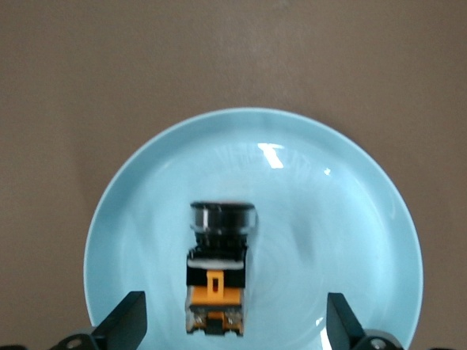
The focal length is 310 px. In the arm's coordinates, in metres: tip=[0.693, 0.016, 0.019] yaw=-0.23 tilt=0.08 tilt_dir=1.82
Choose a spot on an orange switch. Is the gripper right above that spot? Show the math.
Orange switch: at (218, 273)
Where the gripper would land: (236, 309)
Gap right in the picture ~ -0.007 m
Gap up in the picture ~ 0.023 m
Picture right, in the arm's axes = (cos(yaw), sin(yaw)) = (cos(-0.23), sin(-0.23)) = (0.974, -0.228)
Picture up, in the arm's axes = (-sin(yaw), cos(yaw)) = (0.228, 0.974)
Move = gap right * picture right + gap up * picture up = -0.007 * (0.974, -0.228) + 0.023 * (0.228, 0.974) = (-0.002, 0.024) m
New position = tip + move = (0.693, 0.016) + (-0.002, 0.024) = (0.691, 0.040) m
Distance to move = sqrt((-0.002)**2 + 0.024**2) = 0.024 m
Lined up (within 0.02 m)? 0.024 >= 0.02, so no
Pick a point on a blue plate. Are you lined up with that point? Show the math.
Blue plate: at (348, 214)
Where the gripper would land: (236, 309)
Gap right in the picture ~ 0.065 m
Gap up in the picture ~ 0.049 m
Picture right, in the arm's axes = (cos(yaw), sin(yaw)) = (cos(-0.23), sin(-0.23)) = (0.974, -0.228)
Picture up, in the arm's axes = (-sin(yaw), cos(yaw)) = (0.228, 0.974)
Move = gap right * picture right + gap up * picture up = 0.065 * (0.974, -0.228) + 0.049 * (0.228, 0.974) = (0.074, 0.033) m
New position = tip + move = (0.693, 0.016) + (0.074, 0.033) = (0.767, 0.049) m
Distance to move = sqrt(0.074**2 + 0.033**2) = 0.081 m
Lined up (within 0.02 m)? 0.081 >= 0.02, so no
